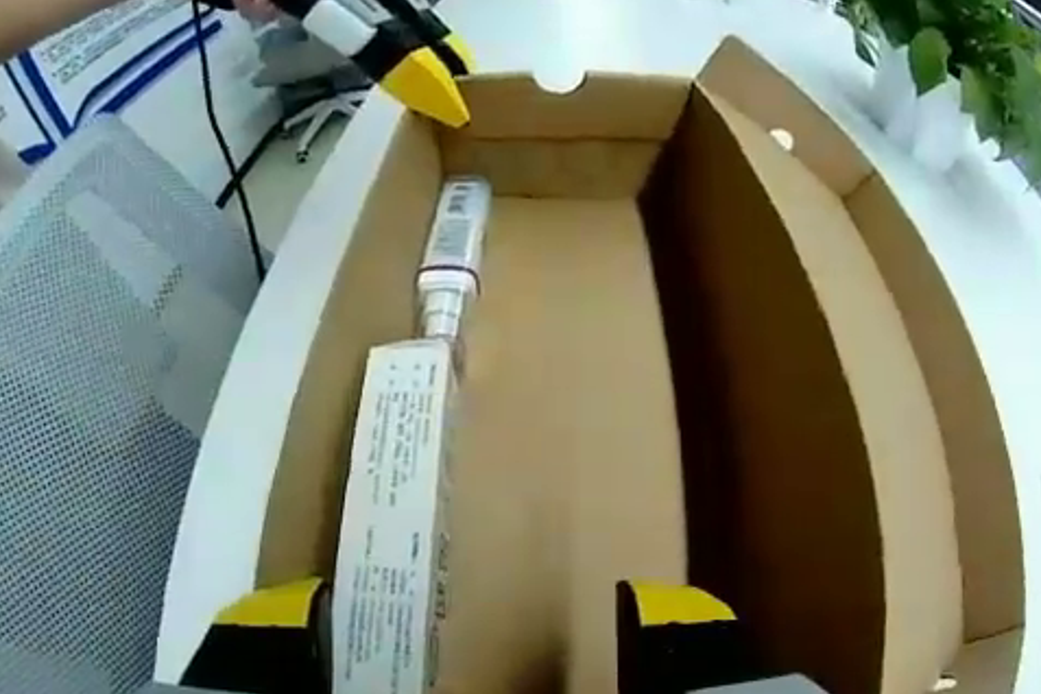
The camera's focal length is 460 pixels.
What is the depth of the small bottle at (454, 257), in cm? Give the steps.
True span ≈ 2.7 cm
Opposite edges: (424, 254), (478, 261)
Apparent span = sqrt((478 - 424)^2 + (261 - 254)^2) = 54 px
Depth = focal length * true span / apparent span = 460 * 2.7 / 54 = 23.0 cm
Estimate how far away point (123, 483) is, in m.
0.206
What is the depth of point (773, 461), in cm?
13.3
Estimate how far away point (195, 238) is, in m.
0.248
